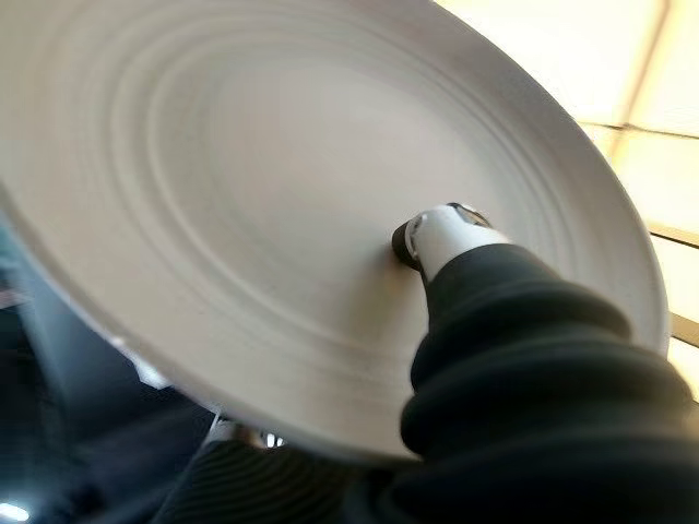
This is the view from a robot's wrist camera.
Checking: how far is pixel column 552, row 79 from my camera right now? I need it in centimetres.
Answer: About 55.5 centimetres.
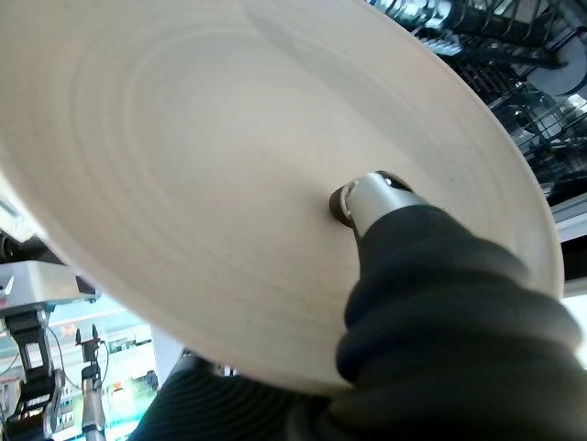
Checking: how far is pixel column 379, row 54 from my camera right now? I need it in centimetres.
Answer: About 16.5 centimetres.
